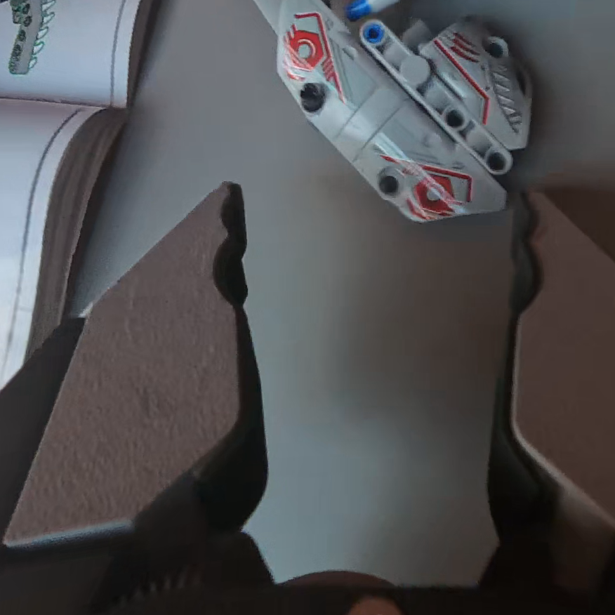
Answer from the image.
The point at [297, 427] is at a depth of 16.2 centimetres.
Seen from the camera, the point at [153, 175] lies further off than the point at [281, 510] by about 2.8 centimetres.
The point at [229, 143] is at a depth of 18.1 centimetres.
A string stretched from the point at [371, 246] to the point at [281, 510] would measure 7.5 centimetres.
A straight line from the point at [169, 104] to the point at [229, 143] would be 2.8 centimetres long.
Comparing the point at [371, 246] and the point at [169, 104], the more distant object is the point at [169, 104].
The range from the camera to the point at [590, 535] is 6.3 centimetres.
